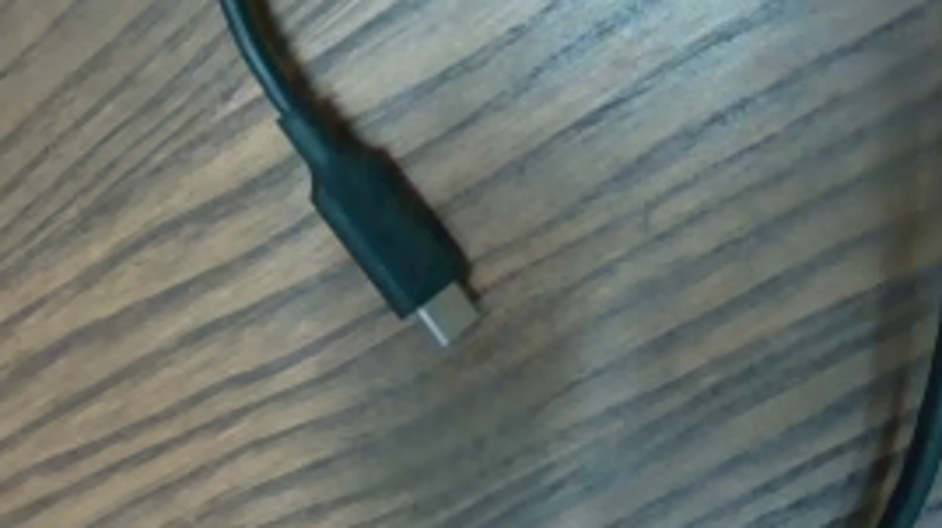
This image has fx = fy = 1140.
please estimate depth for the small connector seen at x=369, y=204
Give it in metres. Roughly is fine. 0.17 m
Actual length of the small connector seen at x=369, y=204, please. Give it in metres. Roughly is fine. 0.04 m
